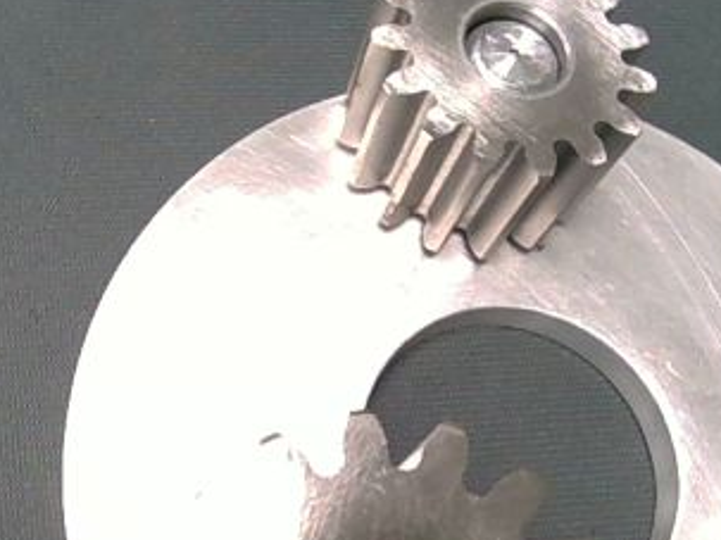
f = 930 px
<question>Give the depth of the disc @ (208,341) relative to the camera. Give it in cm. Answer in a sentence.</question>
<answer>In this image, the depth of the disc @ (208,341) is roughly 14 centimeters.</answer>
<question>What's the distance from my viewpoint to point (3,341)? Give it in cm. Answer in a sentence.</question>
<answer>The distance from the camera to point (3,341) is 14 centimeters.</answer>
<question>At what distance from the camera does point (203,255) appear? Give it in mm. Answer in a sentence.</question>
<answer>The camera is separated from point (203,255) by 144 millimeters.</answer>
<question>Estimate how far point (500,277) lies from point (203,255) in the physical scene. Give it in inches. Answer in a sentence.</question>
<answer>The Euclidean distance from point (203,255) to point (500,277) measures 2 inches.</answer>
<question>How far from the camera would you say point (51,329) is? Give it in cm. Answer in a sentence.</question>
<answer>Point (51,329) appears at a camera distance of 14 centimeters.</answer>
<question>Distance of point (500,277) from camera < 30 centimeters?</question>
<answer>yes</answer>
